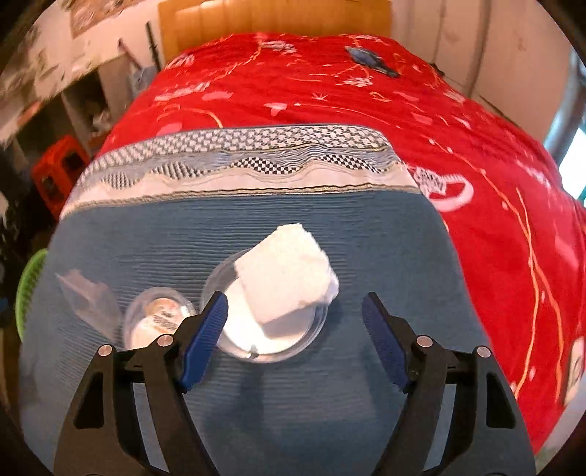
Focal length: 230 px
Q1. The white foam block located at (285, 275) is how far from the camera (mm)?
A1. Approximately 148 mm.

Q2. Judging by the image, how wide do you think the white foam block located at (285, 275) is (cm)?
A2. Approximately 6.3 cm.

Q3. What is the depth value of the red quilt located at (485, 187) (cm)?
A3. Approximately 28.8 cm.

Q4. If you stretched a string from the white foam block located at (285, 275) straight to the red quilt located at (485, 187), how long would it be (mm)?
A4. Approximately 389 mm.

